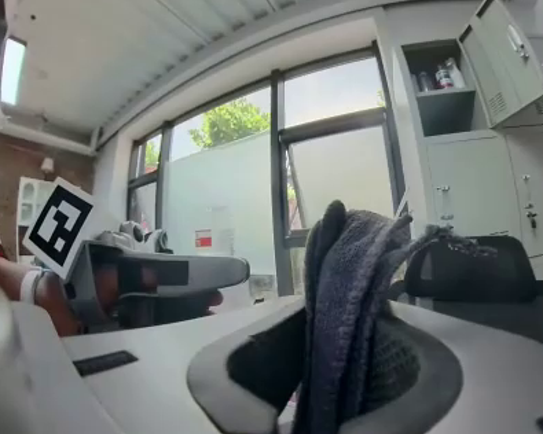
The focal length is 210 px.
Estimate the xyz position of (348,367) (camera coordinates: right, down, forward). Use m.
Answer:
(0.029, 0.066, 0.077)

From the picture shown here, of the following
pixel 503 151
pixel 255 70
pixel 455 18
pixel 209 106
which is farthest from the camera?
pixel 209 106

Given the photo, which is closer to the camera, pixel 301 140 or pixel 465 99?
pixel 465 99

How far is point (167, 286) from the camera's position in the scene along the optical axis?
15.9 centimetres

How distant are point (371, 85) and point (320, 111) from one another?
477 millimetres

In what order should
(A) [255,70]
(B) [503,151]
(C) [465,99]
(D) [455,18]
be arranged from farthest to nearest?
1. (A) [255,70]
2. (D) [455,18]
3. (C) [465,99]
4. (B) [503,151]

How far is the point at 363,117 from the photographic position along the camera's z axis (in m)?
1.309

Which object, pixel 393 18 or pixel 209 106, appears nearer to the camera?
pixel 393 18

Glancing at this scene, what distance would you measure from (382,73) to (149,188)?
3060mm

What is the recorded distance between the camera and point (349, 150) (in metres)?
1.462

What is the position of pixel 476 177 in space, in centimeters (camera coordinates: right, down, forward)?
(63.9, -11.1, 44.9)

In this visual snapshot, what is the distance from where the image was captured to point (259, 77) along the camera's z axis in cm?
184.4

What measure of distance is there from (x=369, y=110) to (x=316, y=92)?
539 millimetres

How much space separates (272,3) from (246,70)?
2.145 ft

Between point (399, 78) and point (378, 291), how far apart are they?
0.949 m

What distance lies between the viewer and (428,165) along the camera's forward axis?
536mm

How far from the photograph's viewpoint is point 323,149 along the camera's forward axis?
1574 mm

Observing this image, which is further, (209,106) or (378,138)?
(209,106)

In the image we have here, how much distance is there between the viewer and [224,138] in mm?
2081

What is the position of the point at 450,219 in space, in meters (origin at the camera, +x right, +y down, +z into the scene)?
(0.550, 0.021, 0.501)

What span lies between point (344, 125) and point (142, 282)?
5.164 ft

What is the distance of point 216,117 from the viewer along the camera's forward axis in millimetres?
2175

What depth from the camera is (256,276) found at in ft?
6.067
